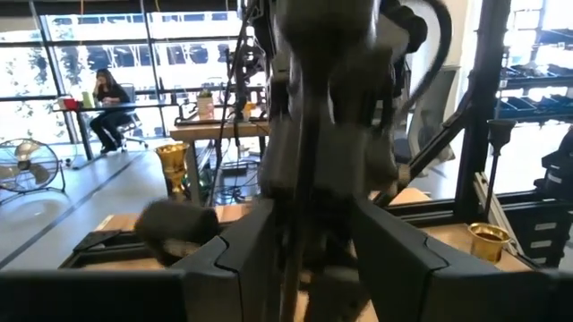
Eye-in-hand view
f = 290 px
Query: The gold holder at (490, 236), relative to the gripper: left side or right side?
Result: right
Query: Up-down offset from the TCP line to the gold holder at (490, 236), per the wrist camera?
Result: down by 104 millimeters
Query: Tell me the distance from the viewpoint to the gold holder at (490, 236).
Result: about 275 millimeters
